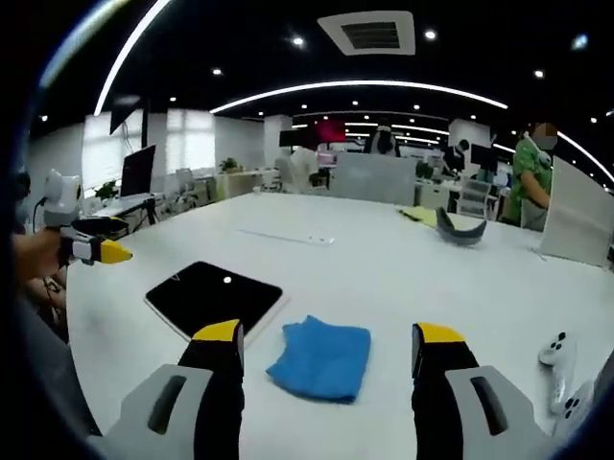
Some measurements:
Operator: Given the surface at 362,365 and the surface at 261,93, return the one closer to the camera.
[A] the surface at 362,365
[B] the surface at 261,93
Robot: [A] the surface at 362,365
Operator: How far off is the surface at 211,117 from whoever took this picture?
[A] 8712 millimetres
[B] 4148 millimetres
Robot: [B] 4148 millimetres
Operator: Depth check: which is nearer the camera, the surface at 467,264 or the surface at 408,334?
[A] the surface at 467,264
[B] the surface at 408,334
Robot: [B] the surface at 408,334
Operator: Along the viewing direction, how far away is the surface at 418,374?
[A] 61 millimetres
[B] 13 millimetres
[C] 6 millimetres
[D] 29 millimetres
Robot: [A] 61 millimetres
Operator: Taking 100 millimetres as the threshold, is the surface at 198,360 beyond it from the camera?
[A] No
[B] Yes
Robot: [A] No
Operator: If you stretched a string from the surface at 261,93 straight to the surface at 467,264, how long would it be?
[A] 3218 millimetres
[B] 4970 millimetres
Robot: [B] 4970 millimetres
